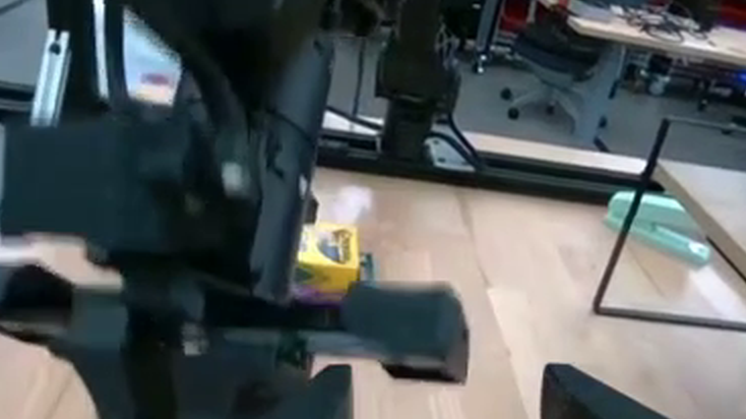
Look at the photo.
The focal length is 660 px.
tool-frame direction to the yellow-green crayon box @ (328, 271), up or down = Down.
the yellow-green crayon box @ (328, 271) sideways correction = 6 cm to the left.
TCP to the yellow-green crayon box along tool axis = 40 cm.
